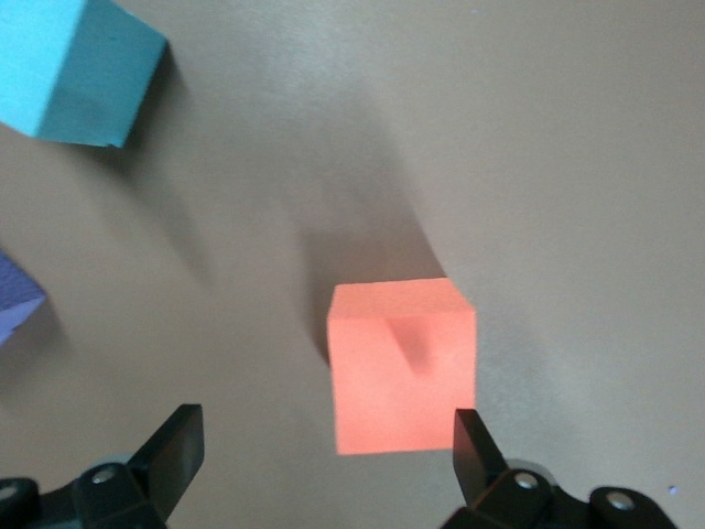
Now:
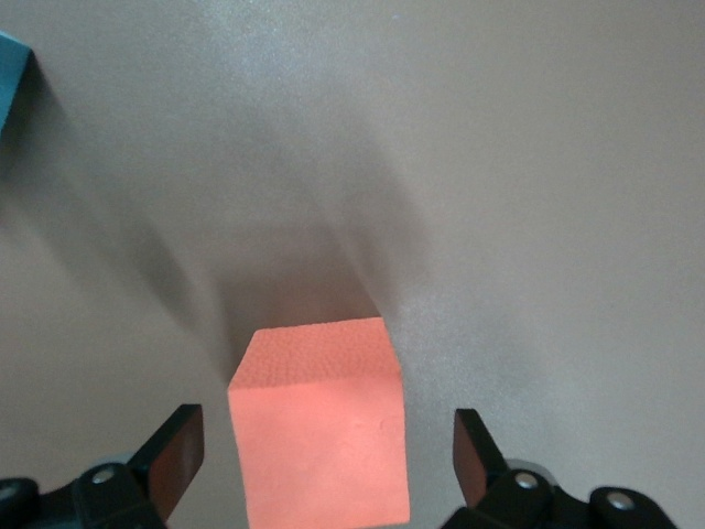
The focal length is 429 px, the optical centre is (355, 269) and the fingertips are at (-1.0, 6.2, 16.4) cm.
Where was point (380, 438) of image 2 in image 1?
[454, 369]
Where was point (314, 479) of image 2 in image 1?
[396, 403]
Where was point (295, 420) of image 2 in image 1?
[382, 349]
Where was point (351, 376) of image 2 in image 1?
[431, 313]
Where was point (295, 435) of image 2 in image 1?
[381, 363]
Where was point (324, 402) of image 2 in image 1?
[407, 334]
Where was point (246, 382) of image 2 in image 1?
[341, 315]
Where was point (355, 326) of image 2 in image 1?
[425, 283]
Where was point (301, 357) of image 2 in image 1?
[383, 301]
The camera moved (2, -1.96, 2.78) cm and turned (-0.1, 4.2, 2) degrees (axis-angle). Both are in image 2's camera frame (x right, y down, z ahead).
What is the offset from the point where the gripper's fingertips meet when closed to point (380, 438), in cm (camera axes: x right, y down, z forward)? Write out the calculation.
Match in image 1: (454, 369)
Lens distortion: small
Corrected for the turn = (454, 369) rotated by (0.1, -4.2, -2) degrees = (425, 364)
Parallax in y = 364 - 438 = -74 px
Pixels from centre = 364 - 269 = 95 px
Depth = (focal length * move down - pixels from centre * move ahead) / parallax = (429 * (-1.96) - 95 * 2.78) / (-74) = (-840.84 - 264.1) / (-74) = -1104.94 / (-74) = 14.9 cm
Right of the camera = (x - centre x) * depth / focal length = (380 - 355) * 14.9 / 429 = 0.9 cm
Down from the camera = (y - centre y) * depth / focal length = (438 - 269) * 14.9 / 429 = 5.9 cm
Offset = (right, down, depth) - fingertips = (0.9, 5.9, 14.9) - (-1.0, 6.2, 16.4) = (1.9, -0.3, -1.5) cm
Would the fingertips close on that exact spot? yes
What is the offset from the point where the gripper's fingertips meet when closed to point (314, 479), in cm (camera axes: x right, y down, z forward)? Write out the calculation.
Match in image 1: (396, 403)
Lens distortion: small
Corrected for the turn = (396, 403) rotated by (0.1, -4.2, -2) degrees = (369, 401)
Parallax in y = 401 - 479 = -78 px
Pixels from centre = 401 - 269 = 132 px
Depth = (focal length * move down - pixels from centre * move ahead) / parallax = (429 * (-1.96) - 132 * 2.78) / (-78) = (-840.84 - 366.96) / (-78) = -1207.8 / (-78) = 15.5 cm
Right of the camera = (x - centre x) * depth / focal length = (314 - 355) * 15.5 / 429 = -1.5 cm
Down from the camera = (y - centre y) * depth / focal length = (479 - 269) * 15.5 / 429 = 7.6 cm
Offset = (right, down, depth) - fingertips = (-1.5, 7.6, 15.5) - (-1.0, 6.2, 16.4) = (-0.5, 1.4, -0.9) cm
Would the fingertips close on that exact spot? maybe
